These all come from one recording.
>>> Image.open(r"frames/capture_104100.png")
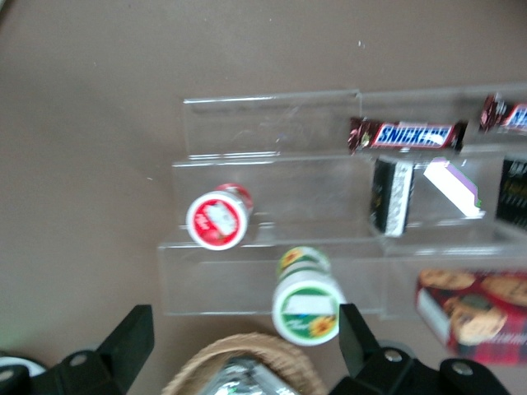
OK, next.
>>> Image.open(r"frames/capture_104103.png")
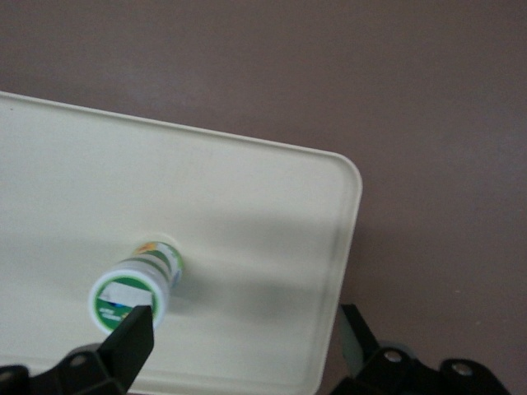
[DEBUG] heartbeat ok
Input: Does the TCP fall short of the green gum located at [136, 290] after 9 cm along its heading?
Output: no
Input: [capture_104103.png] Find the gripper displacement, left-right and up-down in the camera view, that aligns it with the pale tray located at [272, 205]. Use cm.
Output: right by 1.4 cm; up by 2.5 cm
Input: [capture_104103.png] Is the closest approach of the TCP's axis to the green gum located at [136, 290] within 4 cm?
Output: no
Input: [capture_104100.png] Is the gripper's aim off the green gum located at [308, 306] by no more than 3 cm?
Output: no
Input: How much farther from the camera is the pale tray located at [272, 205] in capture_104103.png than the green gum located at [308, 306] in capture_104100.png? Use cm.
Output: 7.9 cm
